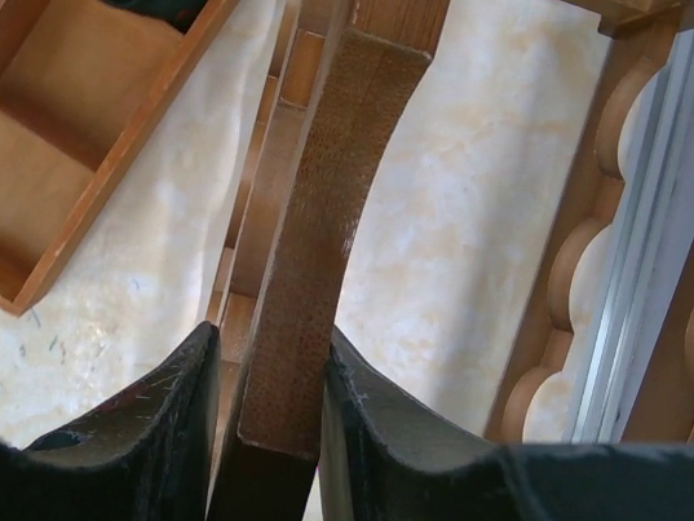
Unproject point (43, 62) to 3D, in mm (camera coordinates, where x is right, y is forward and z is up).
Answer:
(-177, 303, 115)

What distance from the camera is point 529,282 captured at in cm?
39.8

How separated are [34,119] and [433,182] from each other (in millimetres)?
249

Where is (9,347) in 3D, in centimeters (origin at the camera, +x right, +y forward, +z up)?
(-21.1, 32.7, -5.5)

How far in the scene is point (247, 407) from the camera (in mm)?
104

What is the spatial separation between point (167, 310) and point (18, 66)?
0.169 m

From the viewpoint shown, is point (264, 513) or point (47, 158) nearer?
point (264, 513)

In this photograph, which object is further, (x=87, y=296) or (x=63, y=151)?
(x=87, y=296)

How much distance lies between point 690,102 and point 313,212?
400mm

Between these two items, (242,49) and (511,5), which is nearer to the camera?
(242,49)

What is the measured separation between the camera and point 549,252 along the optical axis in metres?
0.388

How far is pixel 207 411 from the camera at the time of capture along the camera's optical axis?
0.354 ft

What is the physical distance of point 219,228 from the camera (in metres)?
0.343

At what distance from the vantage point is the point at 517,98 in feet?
1.224

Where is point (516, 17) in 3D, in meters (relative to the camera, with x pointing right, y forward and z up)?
(0.106, 0.363, 0.154)

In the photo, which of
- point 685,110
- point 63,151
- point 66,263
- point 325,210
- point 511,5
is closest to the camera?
point 325,210

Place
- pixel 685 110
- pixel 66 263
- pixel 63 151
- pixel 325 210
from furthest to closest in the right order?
1. pixel 685 110
2. pixel 66 263
3. pixel 63 151
4. pixel 325 210

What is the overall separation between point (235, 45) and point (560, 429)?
1.137 feet

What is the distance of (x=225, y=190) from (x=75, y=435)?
279 millimetres

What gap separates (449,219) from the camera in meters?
0.377

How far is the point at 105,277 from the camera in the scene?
333 millimetres

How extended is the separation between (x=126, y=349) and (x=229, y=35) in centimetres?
20.5

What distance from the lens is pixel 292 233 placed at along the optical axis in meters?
0.103
